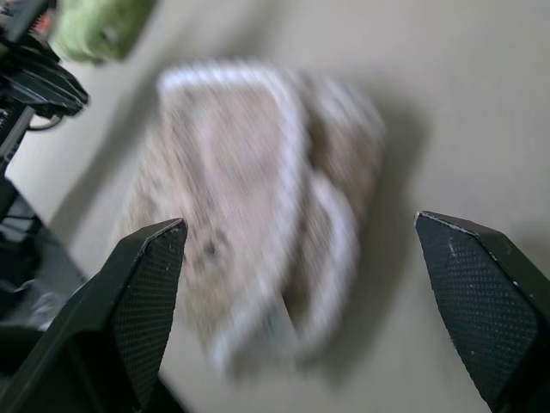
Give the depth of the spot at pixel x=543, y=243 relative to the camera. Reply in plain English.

10.7 centimeters or so.

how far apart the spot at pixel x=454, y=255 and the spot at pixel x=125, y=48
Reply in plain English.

Roughly 44.1 centimeters.

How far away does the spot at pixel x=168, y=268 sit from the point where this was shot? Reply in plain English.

Close to 8.6 centimeters.

